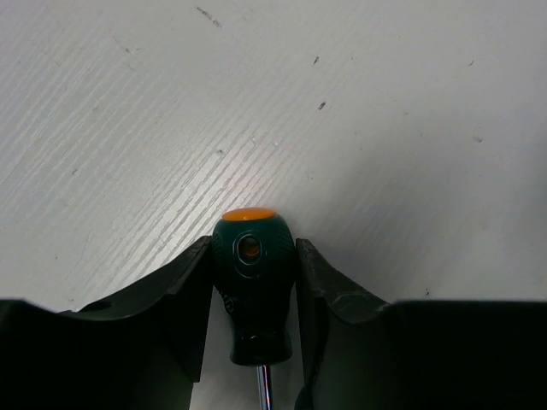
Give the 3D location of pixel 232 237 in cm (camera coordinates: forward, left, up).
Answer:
(12.8, 1.3, -1.1)

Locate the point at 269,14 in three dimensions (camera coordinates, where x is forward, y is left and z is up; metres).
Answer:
(0.157, -0.001, 0.092)

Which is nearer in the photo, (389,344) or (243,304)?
(389,344)

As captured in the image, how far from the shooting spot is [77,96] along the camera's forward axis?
15.6cm

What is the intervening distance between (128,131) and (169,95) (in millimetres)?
26

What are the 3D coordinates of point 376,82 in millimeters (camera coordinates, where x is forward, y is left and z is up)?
(155, -51, 59)

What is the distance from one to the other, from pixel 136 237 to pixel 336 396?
0.383 feet

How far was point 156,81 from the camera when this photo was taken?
0.512ft

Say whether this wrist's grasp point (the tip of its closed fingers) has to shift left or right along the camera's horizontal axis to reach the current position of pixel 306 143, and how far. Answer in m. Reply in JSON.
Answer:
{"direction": "right", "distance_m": 0.023}

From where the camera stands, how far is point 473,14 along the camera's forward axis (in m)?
0.16

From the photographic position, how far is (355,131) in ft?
0.51

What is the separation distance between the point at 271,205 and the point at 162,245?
0.172ft

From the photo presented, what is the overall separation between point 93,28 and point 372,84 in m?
0.13

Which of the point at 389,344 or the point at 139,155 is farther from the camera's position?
the point at 139,155

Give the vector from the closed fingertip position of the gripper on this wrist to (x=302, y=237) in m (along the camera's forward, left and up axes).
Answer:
(0.002, -0.022, 0.003)

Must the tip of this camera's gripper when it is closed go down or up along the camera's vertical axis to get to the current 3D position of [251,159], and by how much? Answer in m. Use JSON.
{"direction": "up", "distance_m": 0.039}

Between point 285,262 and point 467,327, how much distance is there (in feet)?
0.33

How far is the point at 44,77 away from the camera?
157 millimetres

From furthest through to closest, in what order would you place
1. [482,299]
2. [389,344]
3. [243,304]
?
[482,299]
[243,304]
[389,344]

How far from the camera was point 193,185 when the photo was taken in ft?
0.50

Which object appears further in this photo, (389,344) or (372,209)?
(372,209)

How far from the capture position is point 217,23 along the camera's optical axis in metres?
0.16

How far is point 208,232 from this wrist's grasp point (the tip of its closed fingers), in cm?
2.2

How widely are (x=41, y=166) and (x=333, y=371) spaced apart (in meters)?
0.16

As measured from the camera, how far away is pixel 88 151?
15.5 centimetres

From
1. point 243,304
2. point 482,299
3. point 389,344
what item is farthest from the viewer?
point 482,299

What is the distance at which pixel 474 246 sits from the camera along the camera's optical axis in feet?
0.49
